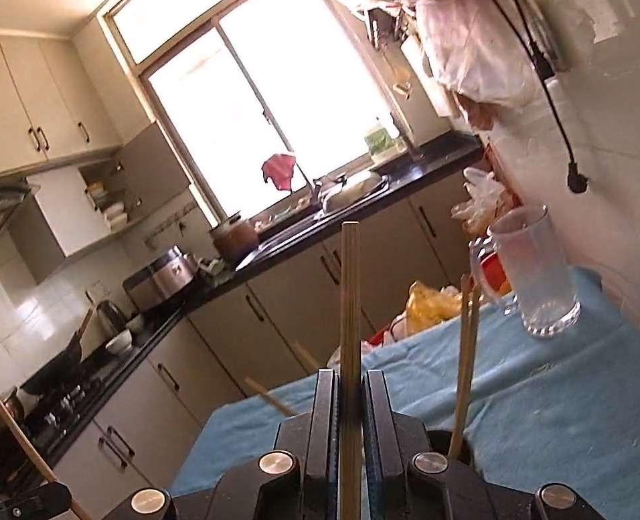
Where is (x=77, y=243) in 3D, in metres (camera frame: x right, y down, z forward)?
(-1.121, -0.083, 1.668)

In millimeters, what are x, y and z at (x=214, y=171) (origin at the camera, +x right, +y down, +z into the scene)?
(-597, -500, 2238)

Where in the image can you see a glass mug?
(538,282)

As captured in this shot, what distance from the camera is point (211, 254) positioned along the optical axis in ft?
7.42

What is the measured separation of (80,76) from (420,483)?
2.65 m

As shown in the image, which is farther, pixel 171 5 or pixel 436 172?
pixel 171 5

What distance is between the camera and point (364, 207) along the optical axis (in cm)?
151.9

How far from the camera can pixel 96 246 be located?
1937 millimetres

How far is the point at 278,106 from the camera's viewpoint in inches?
81.02

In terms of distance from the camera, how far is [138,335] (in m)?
1.69

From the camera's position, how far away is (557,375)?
385 mm

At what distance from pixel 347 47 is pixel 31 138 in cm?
159.6

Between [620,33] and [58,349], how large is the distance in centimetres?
215.3

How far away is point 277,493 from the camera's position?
72 mm

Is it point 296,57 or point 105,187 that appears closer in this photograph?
point 296,57

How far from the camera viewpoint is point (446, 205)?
145.9 centimetres

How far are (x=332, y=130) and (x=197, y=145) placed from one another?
2.555ft
